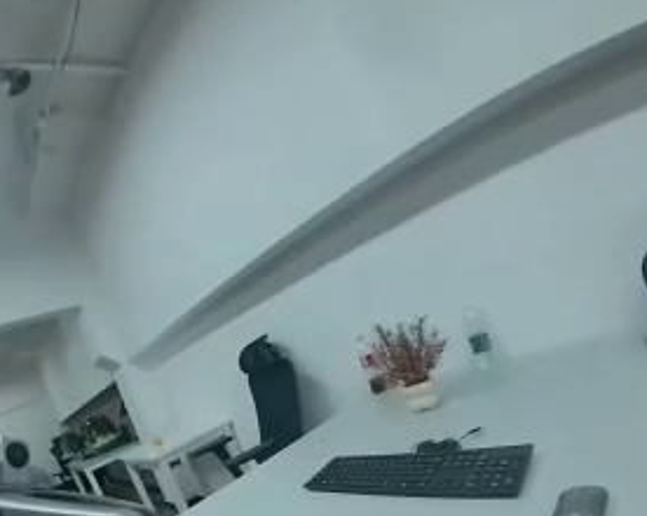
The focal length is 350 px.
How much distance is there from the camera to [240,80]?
5.100 ft

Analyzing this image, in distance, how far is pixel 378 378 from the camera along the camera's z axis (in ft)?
4.56

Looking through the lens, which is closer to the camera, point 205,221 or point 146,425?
point 205,221

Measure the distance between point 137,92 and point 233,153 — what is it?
994mm

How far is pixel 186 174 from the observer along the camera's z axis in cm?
184.7

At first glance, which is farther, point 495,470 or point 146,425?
point 146,425

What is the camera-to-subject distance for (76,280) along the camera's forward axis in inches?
109.10

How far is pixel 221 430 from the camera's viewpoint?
6.635 ft

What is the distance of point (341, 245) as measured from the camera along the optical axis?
4.973 feet

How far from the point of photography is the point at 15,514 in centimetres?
8.9

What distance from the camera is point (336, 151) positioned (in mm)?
1326

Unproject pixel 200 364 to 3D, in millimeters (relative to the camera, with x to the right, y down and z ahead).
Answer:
(-823, 690, 2216)

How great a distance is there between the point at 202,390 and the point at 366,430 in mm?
1662

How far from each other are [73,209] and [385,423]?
3297 mm

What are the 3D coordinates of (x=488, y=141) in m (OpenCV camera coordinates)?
(0.522, -0.385, 1.163)

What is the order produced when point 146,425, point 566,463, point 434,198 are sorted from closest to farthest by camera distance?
1. point 566,463
2. point 434,198
3. point 146,425

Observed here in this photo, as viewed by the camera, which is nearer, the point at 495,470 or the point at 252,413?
the point at 495,470

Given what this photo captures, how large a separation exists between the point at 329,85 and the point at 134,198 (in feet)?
5.03

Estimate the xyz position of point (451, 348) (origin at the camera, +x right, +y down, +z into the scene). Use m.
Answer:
(0.468, 0.303, 1.255)

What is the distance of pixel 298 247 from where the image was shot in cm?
164.1

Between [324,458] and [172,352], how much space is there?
1.96 meters

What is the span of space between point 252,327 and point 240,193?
707 mm

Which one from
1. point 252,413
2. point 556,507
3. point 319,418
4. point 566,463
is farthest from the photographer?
point 252,413
